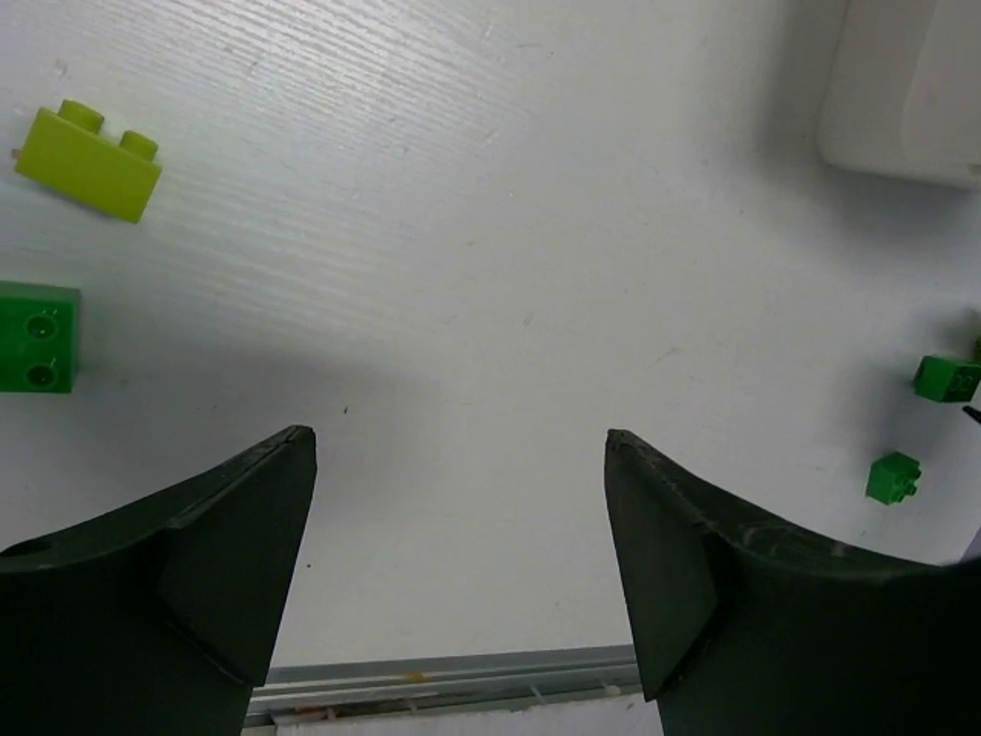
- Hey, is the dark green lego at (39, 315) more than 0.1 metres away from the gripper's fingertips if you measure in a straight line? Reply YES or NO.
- YES
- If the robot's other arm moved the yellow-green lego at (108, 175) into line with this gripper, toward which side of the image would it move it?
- right
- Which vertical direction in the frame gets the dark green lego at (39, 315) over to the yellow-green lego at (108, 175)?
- up
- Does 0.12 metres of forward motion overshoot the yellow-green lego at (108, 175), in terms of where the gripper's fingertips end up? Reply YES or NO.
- YES
